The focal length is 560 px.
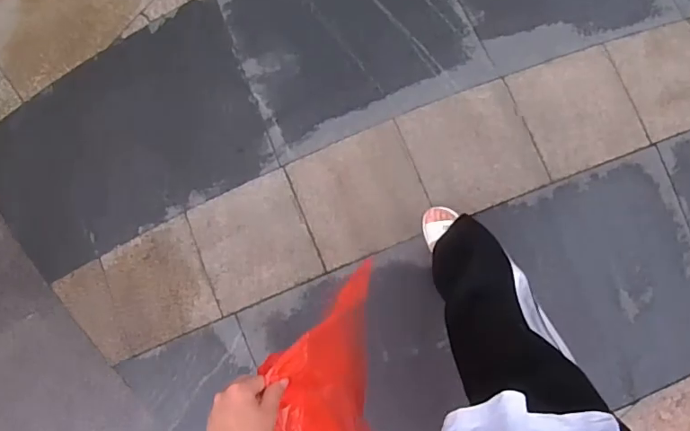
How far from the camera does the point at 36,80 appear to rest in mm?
1658

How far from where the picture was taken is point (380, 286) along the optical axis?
1358 mm

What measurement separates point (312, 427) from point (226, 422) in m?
0.169

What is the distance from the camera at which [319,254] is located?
4.655 ft

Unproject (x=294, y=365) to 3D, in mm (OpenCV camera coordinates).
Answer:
(-53, 153, 553)

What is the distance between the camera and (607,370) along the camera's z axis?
49.98 inches

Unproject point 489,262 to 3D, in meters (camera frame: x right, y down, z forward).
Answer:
(0.289, 0.091, 1.082)

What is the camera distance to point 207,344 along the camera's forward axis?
1.484 m

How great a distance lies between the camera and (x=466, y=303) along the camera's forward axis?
3.247 ft

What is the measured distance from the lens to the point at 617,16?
137.0 centimetres

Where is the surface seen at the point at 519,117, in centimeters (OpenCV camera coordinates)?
(44.0, -26.4, 137.1)

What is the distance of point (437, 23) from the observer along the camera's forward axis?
57.19 inches

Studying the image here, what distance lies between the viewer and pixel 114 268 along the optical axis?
1.556 m
